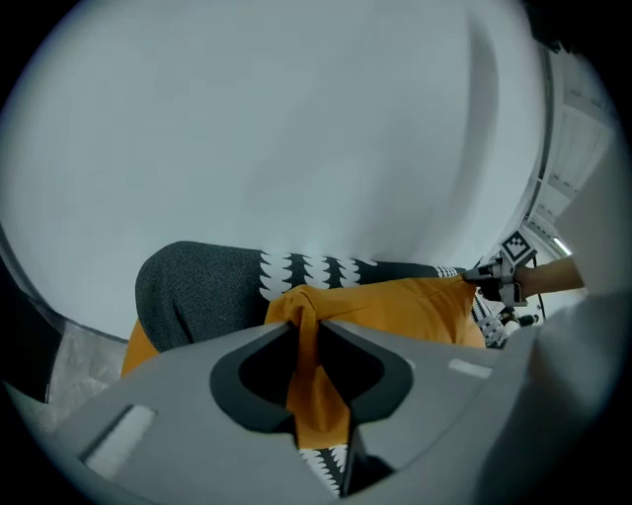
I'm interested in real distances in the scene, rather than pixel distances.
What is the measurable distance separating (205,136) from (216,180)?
0.054m

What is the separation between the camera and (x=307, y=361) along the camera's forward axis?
9.6 centimetres

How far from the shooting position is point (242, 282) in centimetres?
17.5

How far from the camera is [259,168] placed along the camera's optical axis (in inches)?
6.32

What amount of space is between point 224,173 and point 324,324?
192mm

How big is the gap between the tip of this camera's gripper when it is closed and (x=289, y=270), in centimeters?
11.1

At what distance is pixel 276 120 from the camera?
133 mm

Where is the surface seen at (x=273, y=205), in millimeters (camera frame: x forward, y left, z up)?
(195, 58, 63)

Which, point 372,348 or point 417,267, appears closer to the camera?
point 372,348

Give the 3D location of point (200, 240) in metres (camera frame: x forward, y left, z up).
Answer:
(0.182, 0.163, 0.017)

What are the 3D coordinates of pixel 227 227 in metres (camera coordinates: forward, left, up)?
(0.189, 0.122, 0.034)

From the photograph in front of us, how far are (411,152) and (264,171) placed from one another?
24.3 cm

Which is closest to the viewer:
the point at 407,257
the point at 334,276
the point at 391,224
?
the point at 334,276

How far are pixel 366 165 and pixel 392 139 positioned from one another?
0.203ft

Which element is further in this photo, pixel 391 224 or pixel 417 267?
pixel 417 267

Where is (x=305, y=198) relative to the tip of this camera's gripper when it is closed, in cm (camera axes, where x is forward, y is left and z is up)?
(9.5, 2.2, 12.9)

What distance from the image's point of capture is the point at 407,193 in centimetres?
25.6

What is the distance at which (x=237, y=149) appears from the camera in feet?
0.457

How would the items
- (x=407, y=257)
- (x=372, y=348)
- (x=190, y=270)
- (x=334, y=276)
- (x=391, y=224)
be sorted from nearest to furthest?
(x=372, y=348) < (x=190, y=270) < (x=334, y=276) < (x=391, y=224) < (x=407, y=257)

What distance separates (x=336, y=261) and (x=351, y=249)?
5.6 cm

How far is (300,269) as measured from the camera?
216 millimetres

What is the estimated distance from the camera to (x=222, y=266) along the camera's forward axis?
0.175 metres

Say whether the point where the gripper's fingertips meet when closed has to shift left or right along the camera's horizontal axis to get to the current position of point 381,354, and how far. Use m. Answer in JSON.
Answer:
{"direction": "right", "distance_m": 0.024}

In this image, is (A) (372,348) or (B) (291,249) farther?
(B) (291,249)

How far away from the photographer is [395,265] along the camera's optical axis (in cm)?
33.3

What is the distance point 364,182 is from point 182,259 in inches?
11.25

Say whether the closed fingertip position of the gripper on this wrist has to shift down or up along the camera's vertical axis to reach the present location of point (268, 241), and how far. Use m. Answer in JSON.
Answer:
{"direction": "up", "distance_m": 0.070}
